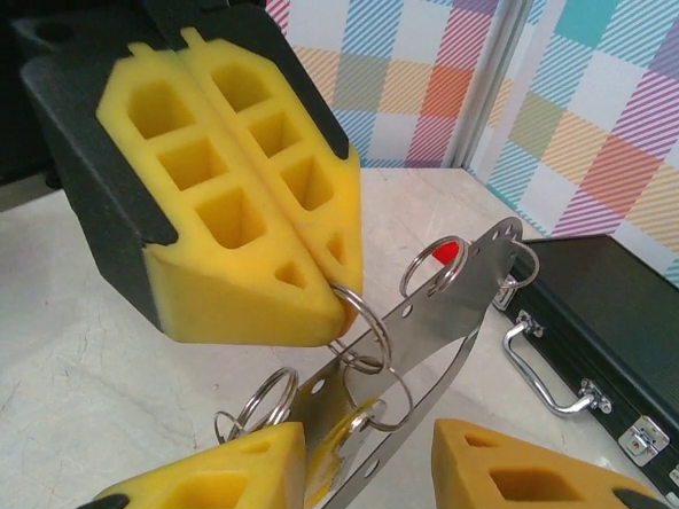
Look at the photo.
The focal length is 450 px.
The distance between the lens and the black case located at (623, 331) is 43 cm.
The chrome latch located at (644, 440) sits 37 cm from the camera.
The left-right offset of the chrome latch located at (644, 440) with respect to the end effector is 23 cm to the right.
With respect to the fingers, the black case located at (623, 331) is located on the right.
